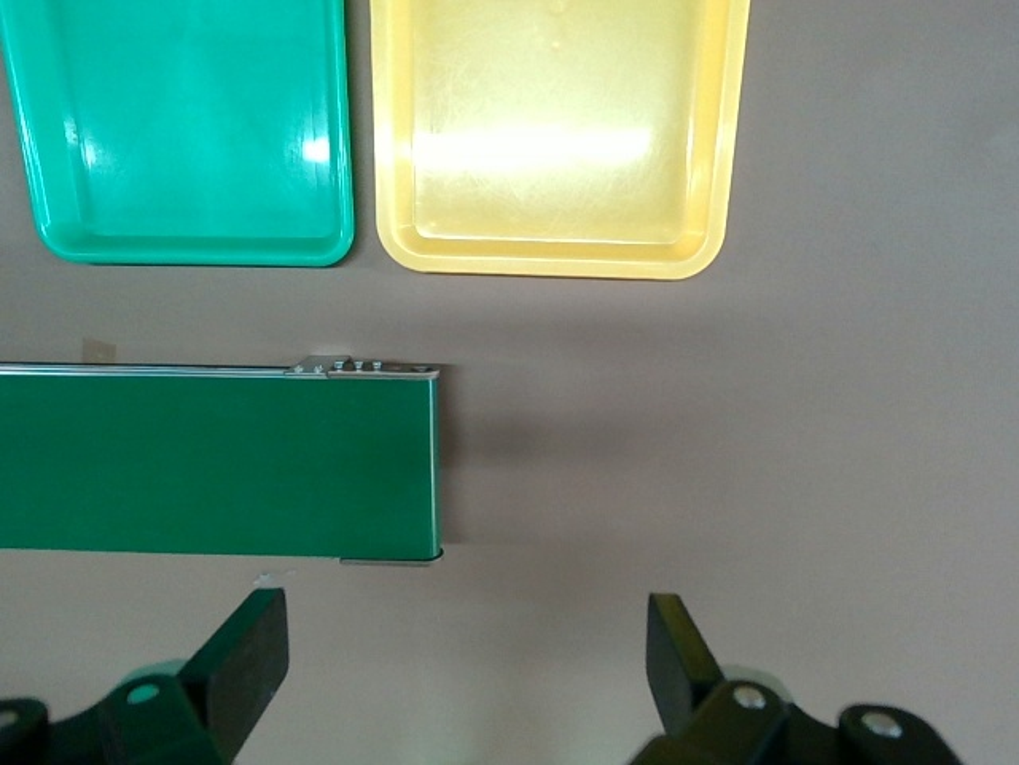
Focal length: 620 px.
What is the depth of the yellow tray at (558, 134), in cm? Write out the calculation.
True span ≈ 26.3 cm
Opposite edges: (376, 139), (733, 139)
Span in the image = 733 - 376 = 357 px
Depth = focal length * true span / span in the image = 620 * 26.3 / 357 = 45.7 cm
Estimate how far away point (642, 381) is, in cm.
52.4
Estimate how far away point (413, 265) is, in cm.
47.9
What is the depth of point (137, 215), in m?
0.50
